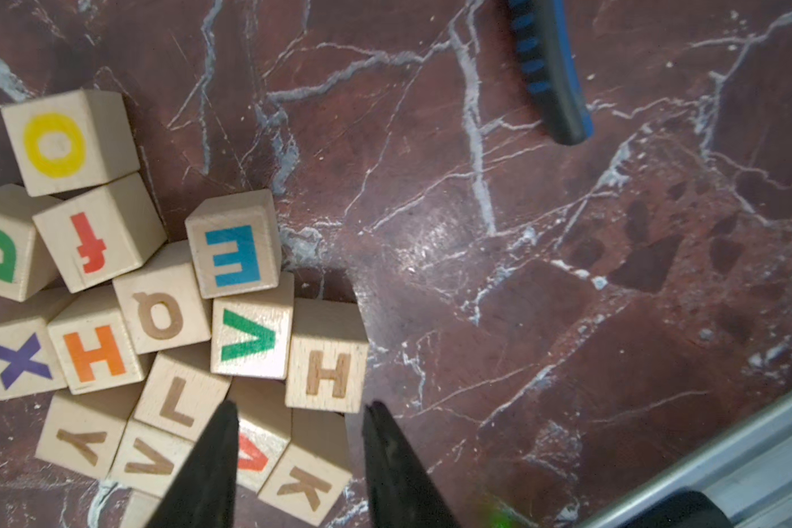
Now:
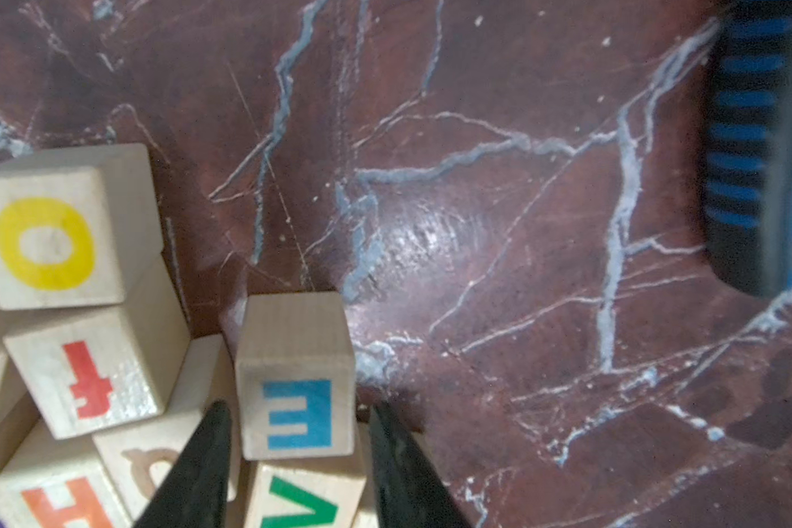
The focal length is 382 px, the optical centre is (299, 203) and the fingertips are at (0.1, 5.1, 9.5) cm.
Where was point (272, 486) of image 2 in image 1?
[224, 318]
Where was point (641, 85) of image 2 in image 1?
[460, 4]
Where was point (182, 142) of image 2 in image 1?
[145, 89]
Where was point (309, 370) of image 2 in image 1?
[235, 219]
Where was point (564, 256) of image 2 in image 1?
[435, 141]
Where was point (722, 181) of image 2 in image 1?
[525, 61]
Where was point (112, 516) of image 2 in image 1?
[125, 359]
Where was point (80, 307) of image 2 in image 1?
[79, 189]
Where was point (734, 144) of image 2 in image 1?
[521, 31]
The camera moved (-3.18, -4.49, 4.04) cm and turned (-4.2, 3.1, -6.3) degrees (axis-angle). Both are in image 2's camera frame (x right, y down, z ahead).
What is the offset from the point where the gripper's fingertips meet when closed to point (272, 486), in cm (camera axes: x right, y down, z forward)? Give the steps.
Same point in image 1: (224, 318)
Lens distortion: small
Corrected for the turn = (224, 318) rotated by (4.2, -3.1, 6.3) degrees = (193, 279)
Parallax in y = 279 − 486 = -207 px
Pixels from centre = 279 − 203 = 76 px
Depth = (focal length × move down − pixels from centre × move ahead) / parallax = (382 × (-4.49) − 76 × 4.04) / (-207) = (-1715.18 − 307.04) / (-207) = -2022.22 / (-207) = 9.8 cm
Right of the camera ≈ -0.7 cm
Down from the camera ≈ 6.8 cm
Offset = (right, down, depth) − fingertips = (-0.7, 6.8, 9.8) − (0.1, 5.1, 9.5) = (-0.8, 1.7, 0.3) cm
Would the fingertips close on that exact spot? maybe
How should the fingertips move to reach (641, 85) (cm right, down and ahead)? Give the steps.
Same point in image 1: (460, 4)
Lens distortion: small
Corrected for the turn = (460, 4) rotated by (4.2, -3.1, 6.3) degrees = (465, -9)
Parallax in x = 465 − 641 = -176 px
Pixels from centre = 465 − 299 = 166 px
Depth = (focal length × move right − pixels from centre × move ahead) / parallax = (382 × (-3.18) − 166 × 4.04) / (-176) = (-1214.76 − 670.64) / (-176) = -1885.4 / (-176) = 10.7 cm
Right of the camera ≈ 9.6 cm
Down from the camera ≈ -3.1 cm
Offset = (right, down, depth) − fingertips = (9.6, -3.1, 10.7) − (0.1, 5.1, 9.5) = (9.5, -8.2, 1.2) cm
Would the fingertips close on that exact spot? no
